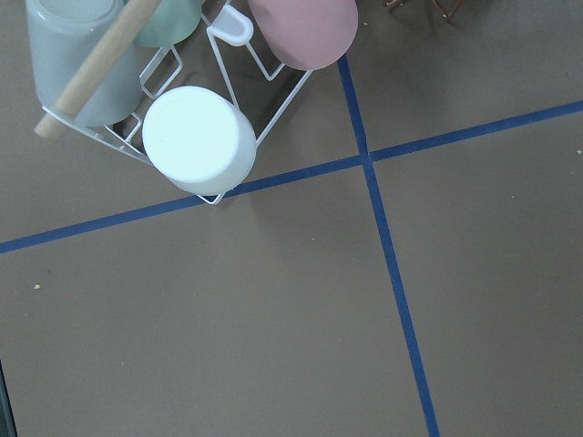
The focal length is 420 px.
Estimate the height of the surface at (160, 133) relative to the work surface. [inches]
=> ~6.5 inches
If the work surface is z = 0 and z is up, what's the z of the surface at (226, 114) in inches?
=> ~6.4 inches
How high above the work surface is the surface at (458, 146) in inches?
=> ~0.0 inches
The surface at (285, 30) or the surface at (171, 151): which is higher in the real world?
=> The surface at (171, 151)
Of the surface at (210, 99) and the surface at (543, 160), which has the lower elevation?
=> The surface at (543, 160)
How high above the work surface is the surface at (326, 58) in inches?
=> ~2.9 inches
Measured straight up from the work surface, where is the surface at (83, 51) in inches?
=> ~5.9 inches
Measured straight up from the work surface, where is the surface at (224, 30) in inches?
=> ~6.2 inches
